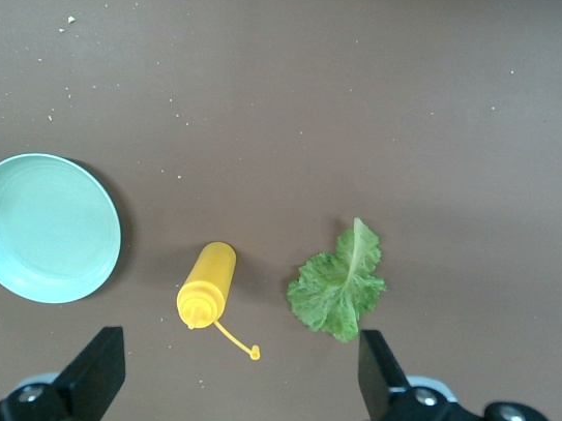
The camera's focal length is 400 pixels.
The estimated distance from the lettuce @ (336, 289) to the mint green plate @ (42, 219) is thirty-nine centimetres.
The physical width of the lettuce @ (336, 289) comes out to fourteen centimetres.
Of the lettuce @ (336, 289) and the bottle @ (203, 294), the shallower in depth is the bottle.
